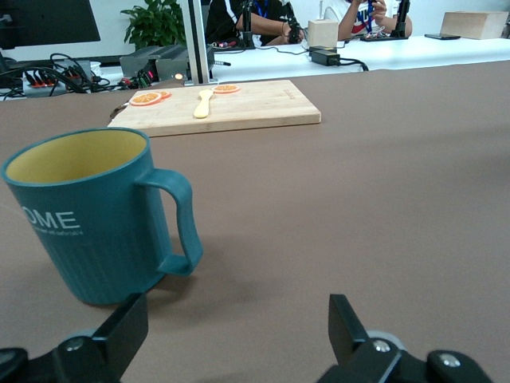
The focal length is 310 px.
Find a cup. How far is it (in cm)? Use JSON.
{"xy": [85, 187], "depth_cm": 16.0}
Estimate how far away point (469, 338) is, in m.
0.178
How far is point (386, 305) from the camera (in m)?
0.200
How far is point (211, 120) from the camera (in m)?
0.470
